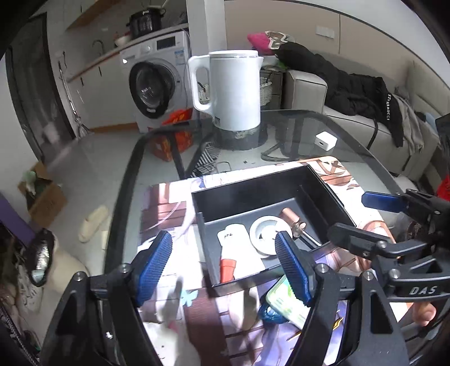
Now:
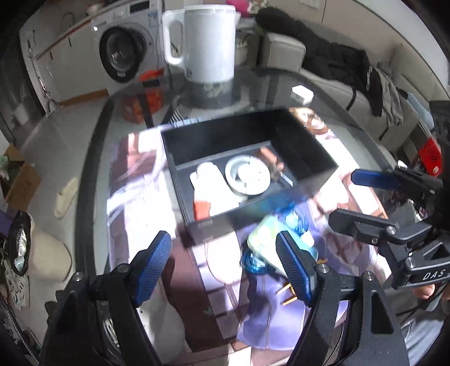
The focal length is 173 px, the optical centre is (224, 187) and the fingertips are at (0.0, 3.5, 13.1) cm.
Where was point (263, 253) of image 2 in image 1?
[280, 308]
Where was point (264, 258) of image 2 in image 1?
[279, 311]
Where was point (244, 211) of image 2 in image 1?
[267, 271]
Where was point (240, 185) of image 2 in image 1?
[264, 245]
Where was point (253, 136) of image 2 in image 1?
[277, 194]
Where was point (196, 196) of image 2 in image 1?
[223, 254]
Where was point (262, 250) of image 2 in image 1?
[278, 306]
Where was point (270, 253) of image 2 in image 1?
[285, 308]
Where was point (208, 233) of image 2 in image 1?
[232, 289]
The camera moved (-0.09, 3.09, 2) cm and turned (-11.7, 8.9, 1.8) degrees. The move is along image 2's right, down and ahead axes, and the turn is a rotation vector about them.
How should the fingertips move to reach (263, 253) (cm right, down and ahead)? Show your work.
Same point in image 1: (280, 308)
Lens distortion: too large to triangulate
Depth ≈ 15.6 cm
Right of the camera ≈ 3.9 cm
Down from the camera ≈ 6.4 cm
From the fingertips = (right, down, depth) - fingertips = (3.9, 6.4, 15.6) - (0.0, 3.5, 13.1) = (3.9, 2.9, 2.5) cm
Would closing now pinch that exact spot? no
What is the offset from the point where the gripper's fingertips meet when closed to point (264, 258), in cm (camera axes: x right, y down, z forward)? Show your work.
Same point in image 1: (279, 311)
Lens distortion: too large to triangulate
Depth ≈ 15.9 cm
Right of the camera ≈ 4.0 cm
Down from the camera ≈ 7.1 cm
From the fingertips = (right, down, depth) - fingertips = (4.0, 7.1, 15.9) - (0.0, 3.5, 13.1) = (4.0, 3.6, 2.8) cm
Would closing now pinch that exact spot? no
